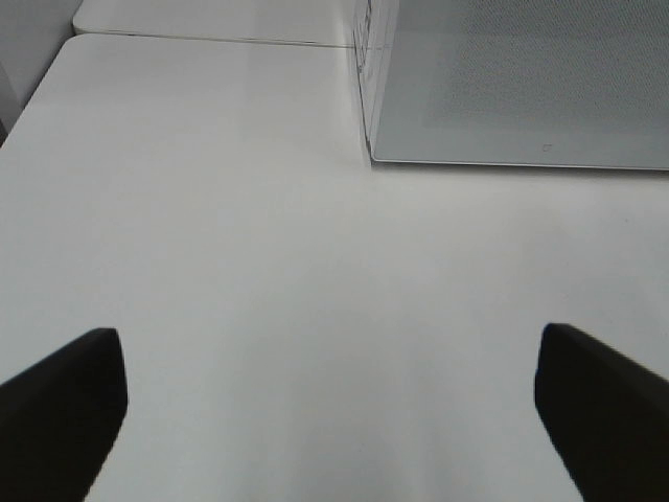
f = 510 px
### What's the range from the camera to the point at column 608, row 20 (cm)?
39.4 cm

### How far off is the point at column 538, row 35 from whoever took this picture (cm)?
40.1 cm

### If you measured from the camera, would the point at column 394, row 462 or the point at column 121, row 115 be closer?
the point at column 394, row 462

